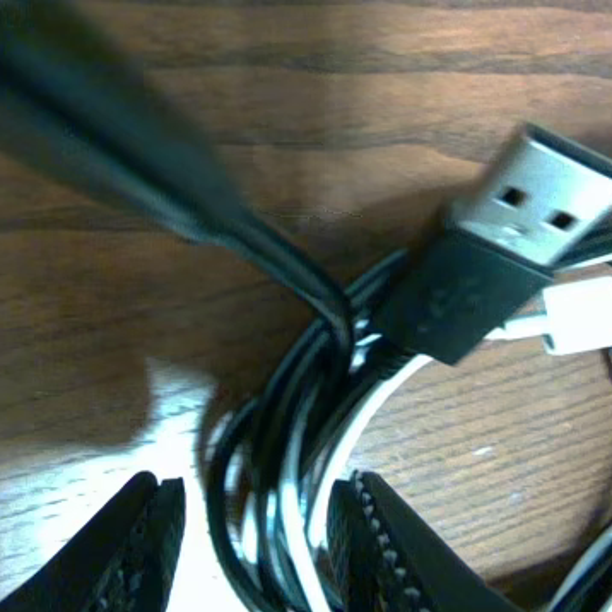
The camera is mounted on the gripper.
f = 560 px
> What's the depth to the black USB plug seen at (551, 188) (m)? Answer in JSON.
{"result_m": 0.058}
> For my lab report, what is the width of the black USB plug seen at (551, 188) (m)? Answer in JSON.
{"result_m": 0.014}
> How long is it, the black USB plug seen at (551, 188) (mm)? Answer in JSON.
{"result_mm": 32}
